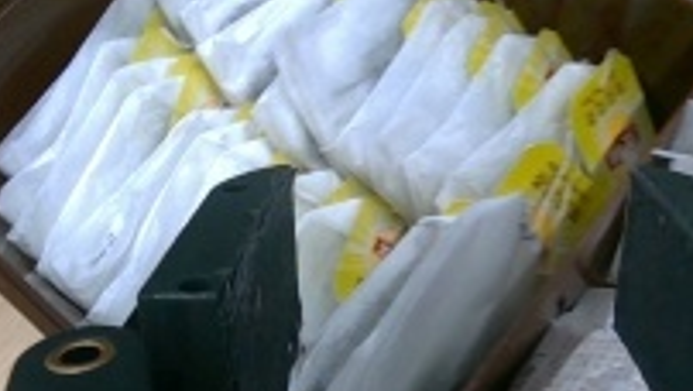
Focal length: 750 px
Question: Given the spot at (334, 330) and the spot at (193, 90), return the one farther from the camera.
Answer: The spot at (193, 90)

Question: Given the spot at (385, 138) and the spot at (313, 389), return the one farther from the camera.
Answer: The spot at (385, 138)

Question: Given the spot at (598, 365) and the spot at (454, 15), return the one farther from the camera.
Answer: The spot at (454, 15)

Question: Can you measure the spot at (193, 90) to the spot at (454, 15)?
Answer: Around 6.5 cm

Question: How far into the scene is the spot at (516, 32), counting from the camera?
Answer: Around 18.1 cm

